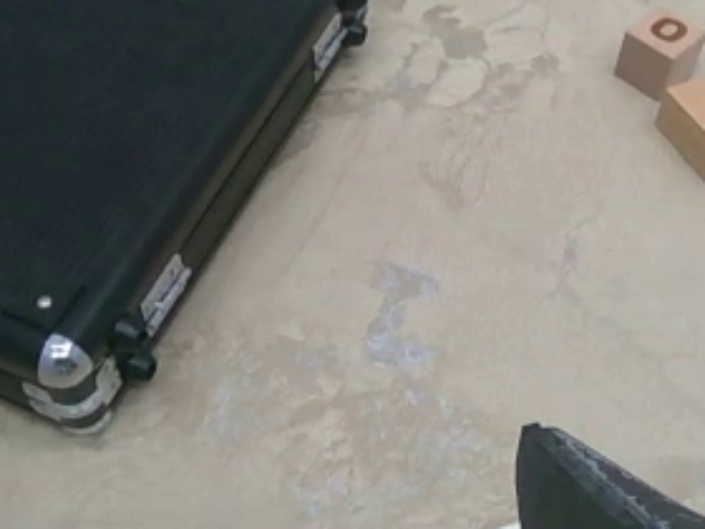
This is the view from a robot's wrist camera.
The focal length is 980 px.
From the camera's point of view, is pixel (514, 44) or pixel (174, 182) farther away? pixel (514, 44)
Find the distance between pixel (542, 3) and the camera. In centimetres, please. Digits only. 57.6
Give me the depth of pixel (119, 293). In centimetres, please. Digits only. 38.4
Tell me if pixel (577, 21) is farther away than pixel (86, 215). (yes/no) yes
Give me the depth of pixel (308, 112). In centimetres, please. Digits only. 52.4
